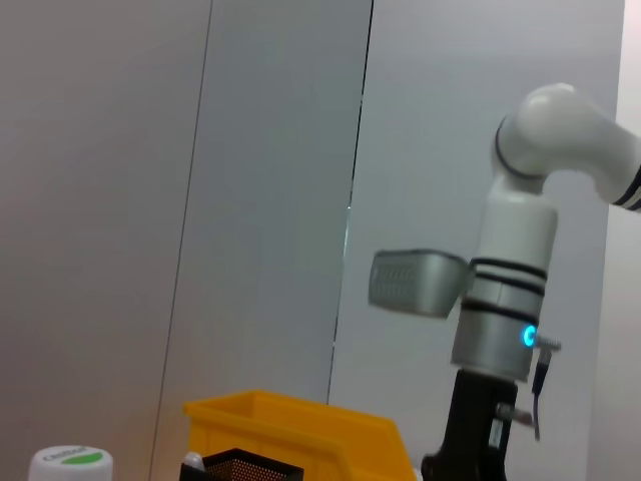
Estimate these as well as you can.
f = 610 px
Prompt: The surface at x=303, y=429 is how far from the camera? Use a full sentence.
Response: In this image, the depth of the surface at x=303, y=429 is roughly 70.2 cm.

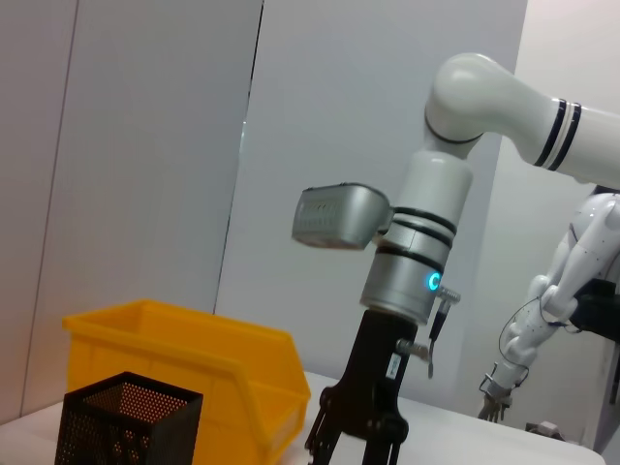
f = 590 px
Prompt: The surface at x=529, y=354 is how far from the camera? Use a full sentence.
Response: In this image, the depth of the surface at x=529, y=354 is roughly 191.2 cm.

